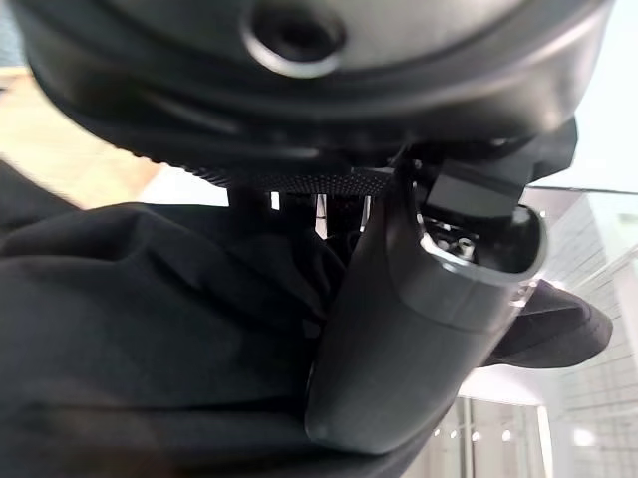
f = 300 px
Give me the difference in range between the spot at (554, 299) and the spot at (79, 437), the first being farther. 0.044 m
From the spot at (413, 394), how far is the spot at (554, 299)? 0.086 m
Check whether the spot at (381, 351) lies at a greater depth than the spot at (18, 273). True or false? false
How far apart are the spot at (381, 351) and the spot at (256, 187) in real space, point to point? 0.052 m
